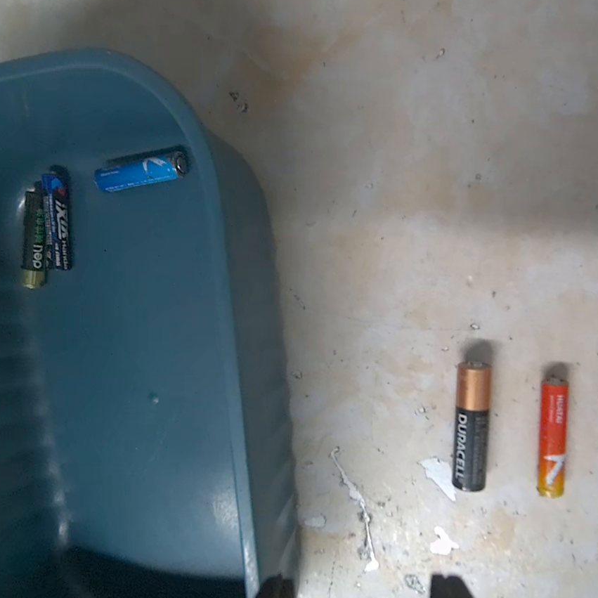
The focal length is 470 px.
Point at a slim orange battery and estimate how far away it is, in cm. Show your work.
Pixel: (554, 386)
Edge pixels: (550, 497), (555, 379)
Apparent size = sqrt((555 - 550)**2 + (497 - 379)**2) = 118 px
Real size ~ 4.4 cm
Depth = focal length * real size / apparent size = 470 * 4.4 / 118 = 17.5 cm
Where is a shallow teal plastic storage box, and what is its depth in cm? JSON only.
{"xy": [81, 410], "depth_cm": 24.3}
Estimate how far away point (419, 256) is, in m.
0.197
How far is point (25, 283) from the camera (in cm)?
23.3
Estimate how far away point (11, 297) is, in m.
0.236
